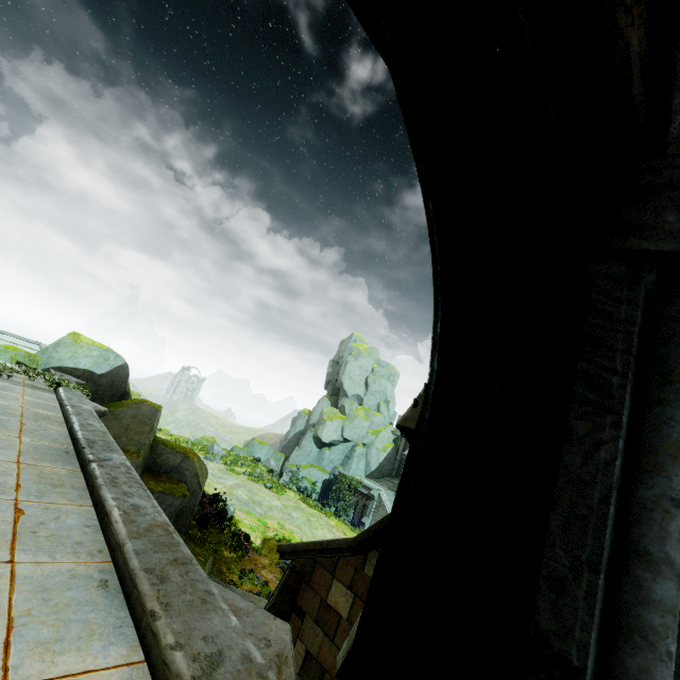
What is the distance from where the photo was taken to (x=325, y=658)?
6.04 m

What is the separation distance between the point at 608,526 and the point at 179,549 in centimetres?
410

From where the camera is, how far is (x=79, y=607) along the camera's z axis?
104 inches

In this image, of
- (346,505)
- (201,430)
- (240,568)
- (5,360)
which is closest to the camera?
(5,360)

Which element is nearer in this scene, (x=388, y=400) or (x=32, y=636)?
(x=32, y=636)

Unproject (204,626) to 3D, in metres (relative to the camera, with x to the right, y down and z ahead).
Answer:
(-1.03, 2.18, 2.58)

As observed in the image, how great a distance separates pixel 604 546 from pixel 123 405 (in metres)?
17.1

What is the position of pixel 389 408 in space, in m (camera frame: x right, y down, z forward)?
(6.11, 8.47, 42.03)

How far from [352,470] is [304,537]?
45.7 feet

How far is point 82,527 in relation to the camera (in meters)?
3.75

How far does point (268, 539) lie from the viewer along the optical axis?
1962cm

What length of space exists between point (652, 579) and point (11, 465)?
21.4ft

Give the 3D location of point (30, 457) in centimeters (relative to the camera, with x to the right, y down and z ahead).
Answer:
(-464, 176, 510)

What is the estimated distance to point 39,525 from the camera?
3.51 m

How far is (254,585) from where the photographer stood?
15289mm

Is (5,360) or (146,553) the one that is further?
(5,360)

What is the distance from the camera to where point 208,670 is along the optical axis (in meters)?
2.20

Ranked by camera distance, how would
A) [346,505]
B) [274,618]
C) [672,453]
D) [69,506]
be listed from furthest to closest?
[346,505] → [69,506] → [274,618] → [672,453]

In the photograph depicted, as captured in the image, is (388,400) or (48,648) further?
(388,400)

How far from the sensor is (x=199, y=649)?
2344mm

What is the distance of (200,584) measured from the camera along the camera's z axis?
3078 mm

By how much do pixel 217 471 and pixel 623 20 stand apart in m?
31.3

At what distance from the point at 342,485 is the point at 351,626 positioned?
97.2ft
